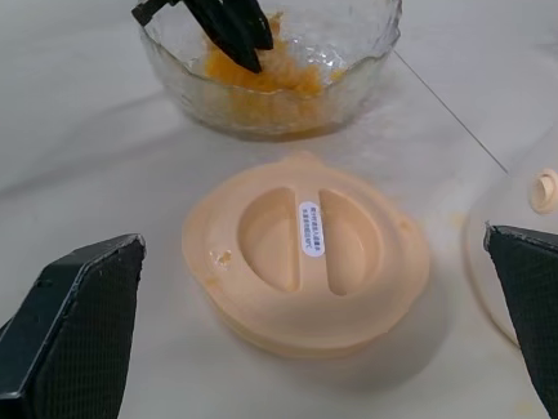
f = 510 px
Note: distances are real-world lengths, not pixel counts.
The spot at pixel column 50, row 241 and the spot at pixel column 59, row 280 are 24.4 cm apart.
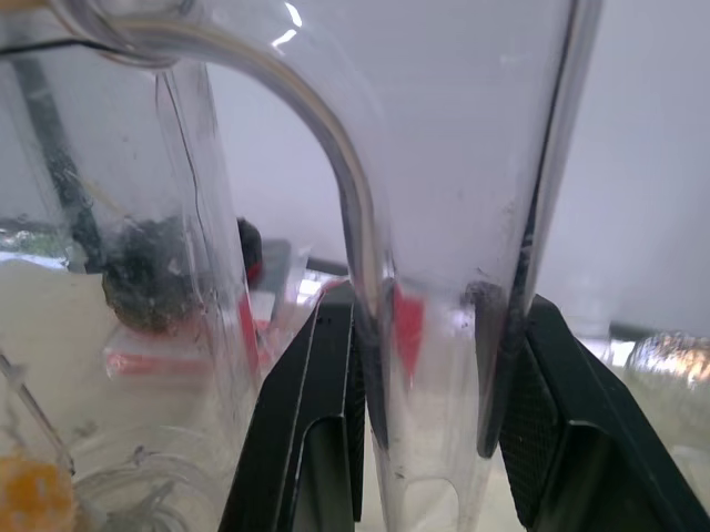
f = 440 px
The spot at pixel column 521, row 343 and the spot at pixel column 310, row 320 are 3.4 cm apart.
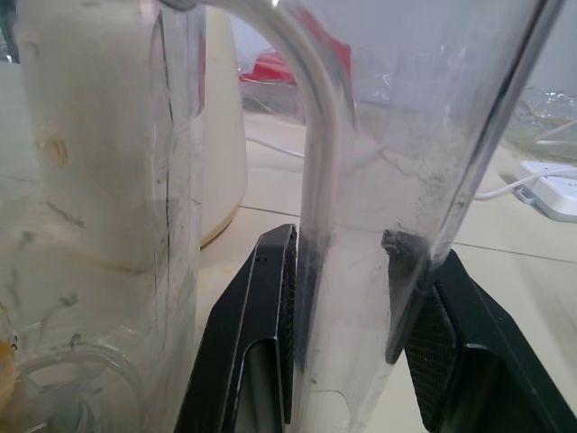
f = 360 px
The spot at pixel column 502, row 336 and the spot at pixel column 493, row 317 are 0.4 cm apart.
